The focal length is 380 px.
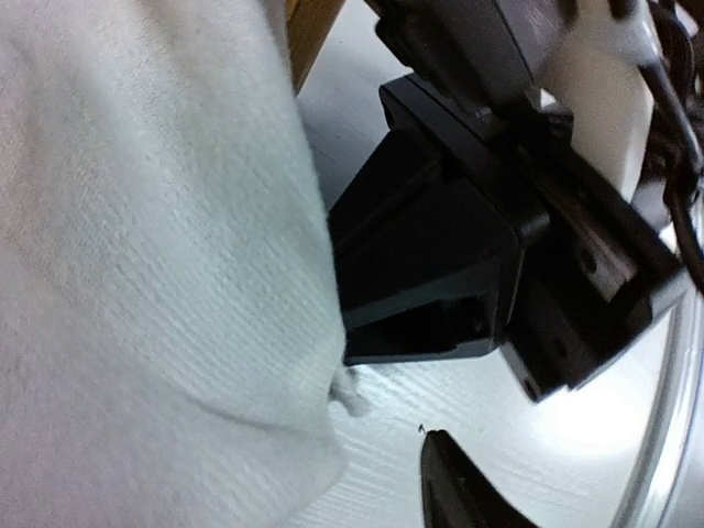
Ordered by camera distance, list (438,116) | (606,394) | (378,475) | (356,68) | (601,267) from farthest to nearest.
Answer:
(606,394)
(356,68)
(378,475)
(438,116)
(601,267)

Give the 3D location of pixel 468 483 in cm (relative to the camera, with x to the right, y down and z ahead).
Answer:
(2.7, 4.8, 6.6)

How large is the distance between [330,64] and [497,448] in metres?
0.202

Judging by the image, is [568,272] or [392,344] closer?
[568,272]

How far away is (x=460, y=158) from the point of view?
7.9 centimetres

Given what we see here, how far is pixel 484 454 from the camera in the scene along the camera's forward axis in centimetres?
15.4

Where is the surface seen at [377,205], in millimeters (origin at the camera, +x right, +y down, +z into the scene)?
(9, -12, 88)

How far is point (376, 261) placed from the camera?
0.083 meters

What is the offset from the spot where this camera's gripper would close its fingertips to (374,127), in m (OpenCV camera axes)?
(0.015, -0.112, 0.069)

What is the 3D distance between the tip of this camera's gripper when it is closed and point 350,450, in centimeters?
4.6

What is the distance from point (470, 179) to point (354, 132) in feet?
0.305

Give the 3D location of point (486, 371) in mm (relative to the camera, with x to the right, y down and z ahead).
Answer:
(68, 53, 162)

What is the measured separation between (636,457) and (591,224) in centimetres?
28.6

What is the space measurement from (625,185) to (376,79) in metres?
0.135

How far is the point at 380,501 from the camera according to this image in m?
0.133

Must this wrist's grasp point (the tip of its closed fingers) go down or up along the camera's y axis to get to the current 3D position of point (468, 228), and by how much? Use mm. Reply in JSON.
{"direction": "up", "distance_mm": 59}

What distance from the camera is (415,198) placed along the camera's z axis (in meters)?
0.084

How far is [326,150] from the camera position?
152 millimetres

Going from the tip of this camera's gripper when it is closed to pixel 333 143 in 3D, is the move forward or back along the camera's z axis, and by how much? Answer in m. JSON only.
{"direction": "forward", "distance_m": 0.060}

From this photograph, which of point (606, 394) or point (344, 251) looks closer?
point (344, 251)

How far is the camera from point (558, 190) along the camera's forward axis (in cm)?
7.2

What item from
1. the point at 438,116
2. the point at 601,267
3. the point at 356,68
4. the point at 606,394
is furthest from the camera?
the point at 606,394

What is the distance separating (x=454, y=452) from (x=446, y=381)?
0.078 metres

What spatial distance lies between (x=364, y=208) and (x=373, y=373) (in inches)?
3.04

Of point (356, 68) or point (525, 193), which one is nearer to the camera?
point (525, 193)

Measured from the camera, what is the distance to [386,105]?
0.352ft

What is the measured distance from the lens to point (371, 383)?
0.462 ft
